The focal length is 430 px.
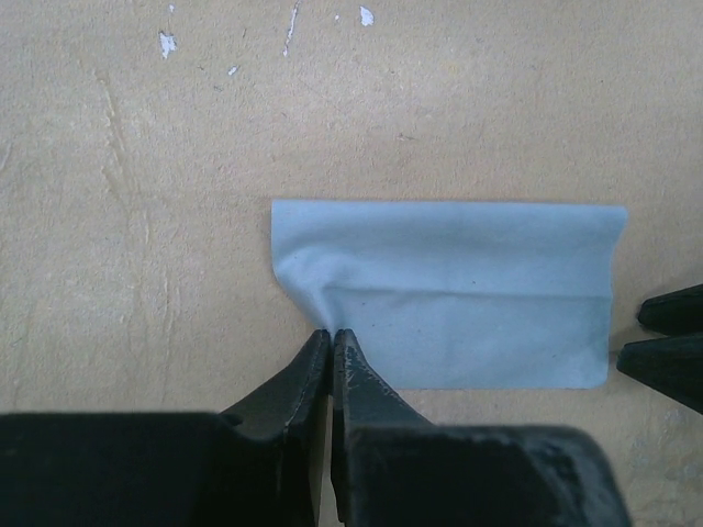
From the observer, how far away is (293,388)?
0.09 m

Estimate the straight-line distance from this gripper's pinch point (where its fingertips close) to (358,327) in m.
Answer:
0.01

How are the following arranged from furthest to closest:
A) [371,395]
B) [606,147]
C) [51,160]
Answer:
[606,147] → [51,160] → [371,395]

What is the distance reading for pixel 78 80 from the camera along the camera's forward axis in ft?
0.46

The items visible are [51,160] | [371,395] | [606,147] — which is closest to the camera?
[371,395]

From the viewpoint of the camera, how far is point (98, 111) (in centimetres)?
14.0

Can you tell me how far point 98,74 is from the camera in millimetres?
140

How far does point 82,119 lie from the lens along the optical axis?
139 millimetres

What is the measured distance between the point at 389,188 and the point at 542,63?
8.3cm

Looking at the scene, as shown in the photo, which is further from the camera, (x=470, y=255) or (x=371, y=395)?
(x=470, y=255)

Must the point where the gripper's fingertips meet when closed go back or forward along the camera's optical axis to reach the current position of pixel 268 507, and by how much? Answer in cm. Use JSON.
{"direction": "back", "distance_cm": 10.0}

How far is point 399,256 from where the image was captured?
0.16 metres

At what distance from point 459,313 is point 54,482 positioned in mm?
146

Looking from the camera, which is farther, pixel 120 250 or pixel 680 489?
pixel 680 489

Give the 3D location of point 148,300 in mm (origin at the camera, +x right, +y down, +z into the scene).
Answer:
(-70, 11, 142)

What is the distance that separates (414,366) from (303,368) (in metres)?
0.07

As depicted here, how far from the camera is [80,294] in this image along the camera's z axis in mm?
139

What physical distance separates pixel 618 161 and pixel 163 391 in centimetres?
19.7

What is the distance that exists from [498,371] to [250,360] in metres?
0.09

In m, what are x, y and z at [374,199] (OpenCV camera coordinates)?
(0.006, -0.025, 0.157)

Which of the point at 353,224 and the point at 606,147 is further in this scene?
the point at 606,147

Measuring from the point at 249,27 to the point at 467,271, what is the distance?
0.12 m

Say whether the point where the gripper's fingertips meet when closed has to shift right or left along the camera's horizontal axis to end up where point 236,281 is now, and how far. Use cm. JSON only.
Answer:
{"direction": "left", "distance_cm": 3.3}

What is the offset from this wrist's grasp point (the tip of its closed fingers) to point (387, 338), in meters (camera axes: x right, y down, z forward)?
(0.019, 0.002, 0.010)

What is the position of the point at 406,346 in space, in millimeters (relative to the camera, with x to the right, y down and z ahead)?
(19, 29, 159)

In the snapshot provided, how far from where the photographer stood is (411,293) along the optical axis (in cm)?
16.0

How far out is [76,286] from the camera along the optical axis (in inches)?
5.45
